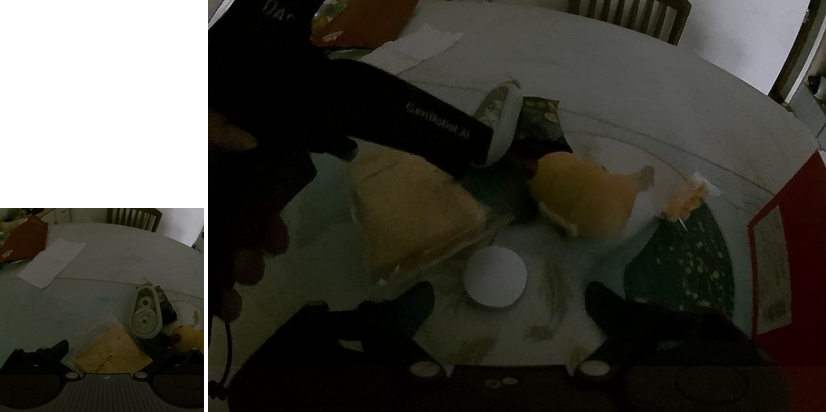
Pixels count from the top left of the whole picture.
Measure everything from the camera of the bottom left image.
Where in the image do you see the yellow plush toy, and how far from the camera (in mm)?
[193,335], 133 mm

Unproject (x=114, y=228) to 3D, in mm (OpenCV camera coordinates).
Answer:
(42, -290, 344)

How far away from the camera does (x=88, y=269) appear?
0.780 feet

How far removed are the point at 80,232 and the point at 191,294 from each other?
37.3 cm

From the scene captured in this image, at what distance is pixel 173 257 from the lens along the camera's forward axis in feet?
0.942

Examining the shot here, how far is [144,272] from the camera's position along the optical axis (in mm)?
242

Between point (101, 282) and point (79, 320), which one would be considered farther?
point (101, 282)

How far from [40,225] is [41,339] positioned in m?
0.397

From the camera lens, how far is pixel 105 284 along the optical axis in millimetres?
221

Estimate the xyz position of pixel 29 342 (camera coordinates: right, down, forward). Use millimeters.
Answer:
(-121, 53, 165)

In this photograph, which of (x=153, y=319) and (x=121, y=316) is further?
(x=121, y=316)

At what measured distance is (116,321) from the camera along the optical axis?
0.604 feet

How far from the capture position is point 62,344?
4.72 inches

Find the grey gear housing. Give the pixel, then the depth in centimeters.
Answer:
[145,313], 16.3 centimeters

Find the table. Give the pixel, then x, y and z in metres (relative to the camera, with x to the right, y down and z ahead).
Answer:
(108, 255), at (0.014, -0.132, 0.264)

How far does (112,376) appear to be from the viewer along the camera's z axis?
0.194ft

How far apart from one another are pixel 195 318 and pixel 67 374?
0.852 feet

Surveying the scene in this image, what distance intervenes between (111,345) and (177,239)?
1.313 metres

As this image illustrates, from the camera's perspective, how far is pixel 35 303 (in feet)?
0.649

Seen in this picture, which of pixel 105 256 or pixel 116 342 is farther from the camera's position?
pixel 105 256

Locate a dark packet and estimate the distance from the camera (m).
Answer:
(166, 305), 0.176 m
